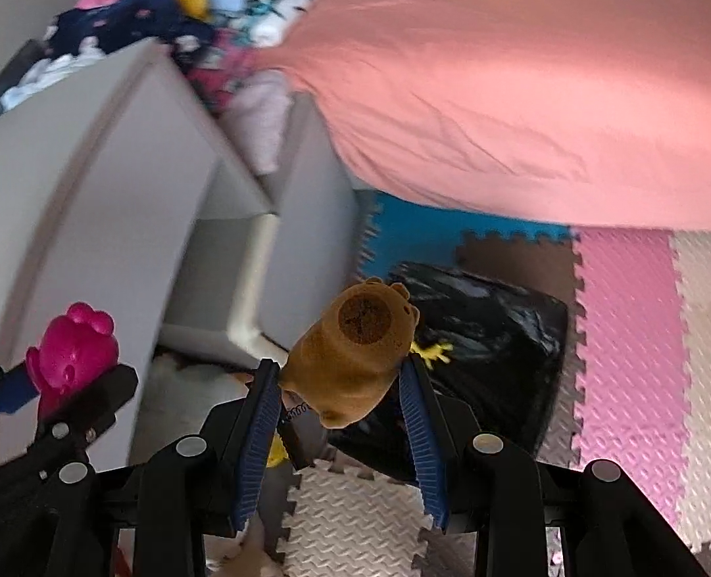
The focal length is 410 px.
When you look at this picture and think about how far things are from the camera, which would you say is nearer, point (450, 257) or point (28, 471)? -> point (28, 471)
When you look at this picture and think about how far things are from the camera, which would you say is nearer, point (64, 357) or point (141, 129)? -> point (64, 357)
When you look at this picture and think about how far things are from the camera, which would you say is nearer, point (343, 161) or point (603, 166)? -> point (603, 166)
